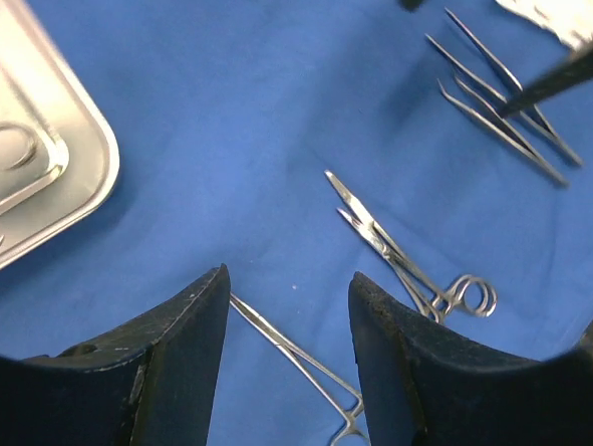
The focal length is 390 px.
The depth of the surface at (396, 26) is ten inches.
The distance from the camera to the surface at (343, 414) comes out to ten inches.
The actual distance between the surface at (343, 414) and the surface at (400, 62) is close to nine inches.
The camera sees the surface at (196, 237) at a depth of nine inches.
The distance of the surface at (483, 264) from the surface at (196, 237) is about seven inches.
